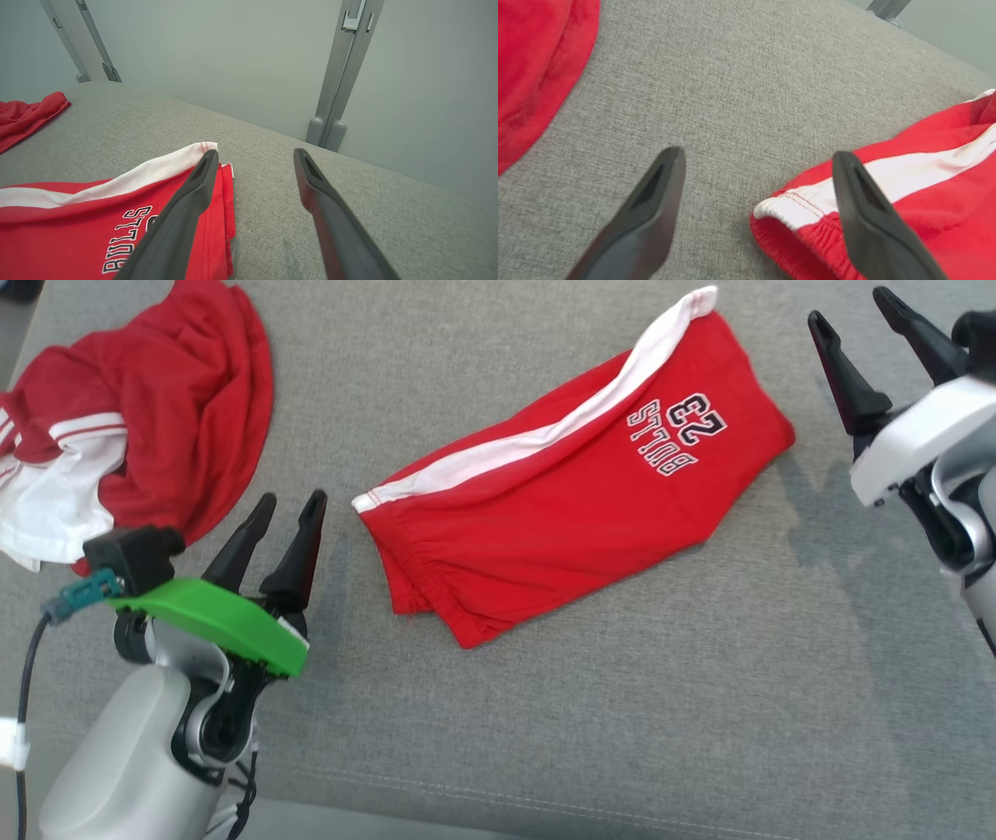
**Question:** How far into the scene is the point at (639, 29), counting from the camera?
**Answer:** about 7.8 in

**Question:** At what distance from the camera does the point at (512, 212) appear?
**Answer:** about 5.0 in

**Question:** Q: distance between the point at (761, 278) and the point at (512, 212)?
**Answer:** about 3.8 in

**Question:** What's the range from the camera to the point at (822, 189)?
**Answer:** about 6.0 in

